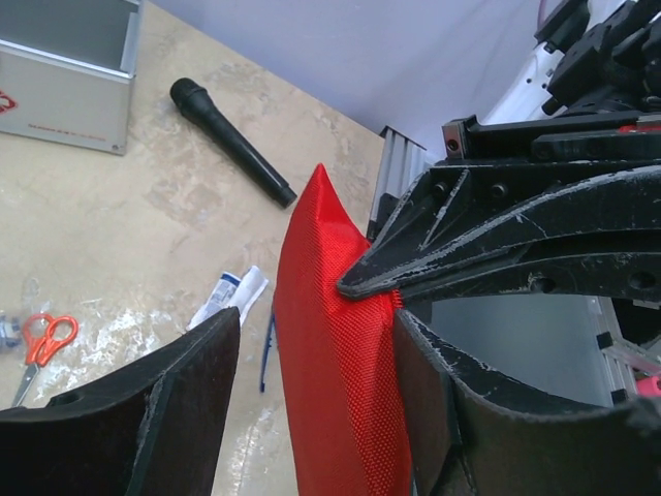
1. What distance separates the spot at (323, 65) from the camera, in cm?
About 73.9 cm
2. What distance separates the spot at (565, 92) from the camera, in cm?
About 25.9 cm
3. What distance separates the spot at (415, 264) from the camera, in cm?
About 16.0 cm
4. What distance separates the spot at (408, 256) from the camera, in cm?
About 16.6 cm
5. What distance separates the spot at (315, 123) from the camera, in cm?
About 72.4 cm
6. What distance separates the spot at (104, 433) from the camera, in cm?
About 6.1 cm
